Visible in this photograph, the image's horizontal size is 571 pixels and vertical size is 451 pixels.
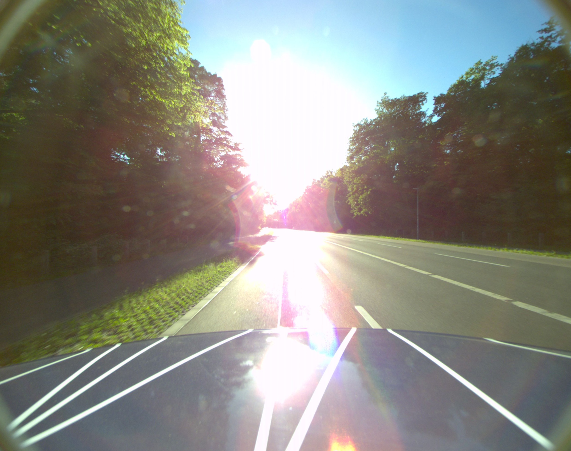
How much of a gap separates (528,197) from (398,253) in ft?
32.9

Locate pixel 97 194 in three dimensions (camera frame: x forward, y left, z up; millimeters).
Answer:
(6870, 6494, 1153)

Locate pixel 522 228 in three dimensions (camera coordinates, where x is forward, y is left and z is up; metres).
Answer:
(13.51, -15.91, -0.05)

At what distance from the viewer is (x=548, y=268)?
257 inches

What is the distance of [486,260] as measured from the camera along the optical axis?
26.7 ft

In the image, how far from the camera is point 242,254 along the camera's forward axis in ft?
38.8

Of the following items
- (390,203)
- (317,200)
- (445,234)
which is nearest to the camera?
(445,234)

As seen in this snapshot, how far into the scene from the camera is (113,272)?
7.73 meters

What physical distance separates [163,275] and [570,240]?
2102 cm

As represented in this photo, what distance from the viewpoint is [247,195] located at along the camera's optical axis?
51066 mm

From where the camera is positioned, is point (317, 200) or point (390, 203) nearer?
point (390, 203)

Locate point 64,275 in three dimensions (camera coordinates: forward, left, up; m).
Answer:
(6.81, 7.53, -1.62)

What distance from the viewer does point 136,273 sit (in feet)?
24.6

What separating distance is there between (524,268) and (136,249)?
17.3m

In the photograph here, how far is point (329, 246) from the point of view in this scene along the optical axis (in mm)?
15353

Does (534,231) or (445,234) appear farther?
(445,234)

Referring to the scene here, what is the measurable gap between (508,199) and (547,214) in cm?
205

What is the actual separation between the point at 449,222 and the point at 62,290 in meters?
32.5

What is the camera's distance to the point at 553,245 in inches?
462

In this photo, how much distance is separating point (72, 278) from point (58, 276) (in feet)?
1.09

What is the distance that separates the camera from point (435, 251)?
11171 millimetres

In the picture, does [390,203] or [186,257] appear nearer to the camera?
[186,257]

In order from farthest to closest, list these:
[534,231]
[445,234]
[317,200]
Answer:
[317,200] → [445,234] → [534,231]
